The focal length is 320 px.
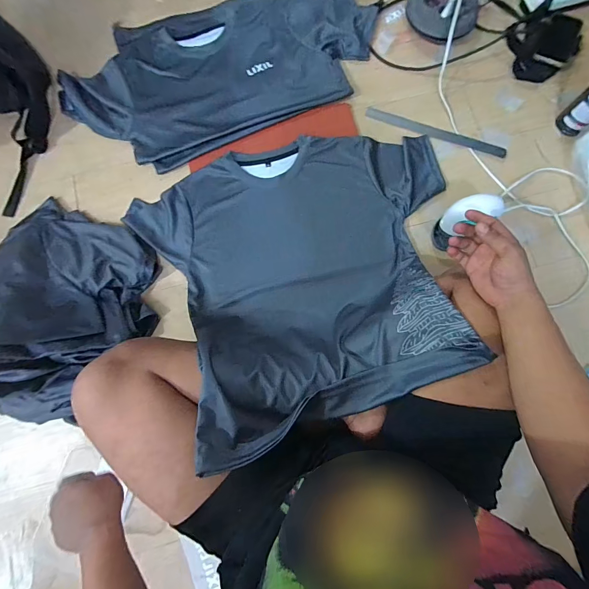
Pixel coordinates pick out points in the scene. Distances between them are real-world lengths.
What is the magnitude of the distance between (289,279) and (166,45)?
25.27 inches

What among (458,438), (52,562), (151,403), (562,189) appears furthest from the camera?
(562,189)

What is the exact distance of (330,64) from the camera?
71.7 cm

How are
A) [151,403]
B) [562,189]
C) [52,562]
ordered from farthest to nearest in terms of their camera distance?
[562,189]
[52,562]
[151,403]

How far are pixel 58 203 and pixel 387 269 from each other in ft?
2.336

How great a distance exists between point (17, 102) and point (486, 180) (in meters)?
0.997

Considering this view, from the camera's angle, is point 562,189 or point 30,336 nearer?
point 30,336

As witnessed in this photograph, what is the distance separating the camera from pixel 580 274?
2.067 feet

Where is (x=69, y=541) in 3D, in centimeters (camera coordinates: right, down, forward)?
(-30.4, 33.5, 45.8)

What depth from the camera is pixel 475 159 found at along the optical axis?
668 millimetres

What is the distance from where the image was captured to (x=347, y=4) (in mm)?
744

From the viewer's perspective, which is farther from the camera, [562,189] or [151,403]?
[562,189]

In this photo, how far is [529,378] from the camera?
0.396 metres

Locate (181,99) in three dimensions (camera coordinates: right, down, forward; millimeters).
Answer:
(-258, -452, 731)

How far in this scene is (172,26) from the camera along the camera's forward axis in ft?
2.535

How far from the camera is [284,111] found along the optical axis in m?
0.739

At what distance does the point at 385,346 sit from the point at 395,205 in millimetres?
317

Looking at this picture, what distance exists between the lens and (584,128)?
0.636m

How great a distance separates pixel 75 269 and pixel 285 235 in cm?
40.6

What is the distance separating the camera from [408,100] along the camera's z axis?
0.699 metres

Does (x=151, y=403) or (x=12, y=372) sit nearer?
(x=151, y=403)

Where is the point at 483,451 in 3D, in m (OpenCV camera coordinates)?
(0.296, 0.244, 0.485)

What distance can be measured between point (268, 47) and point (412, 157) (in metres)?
0.436
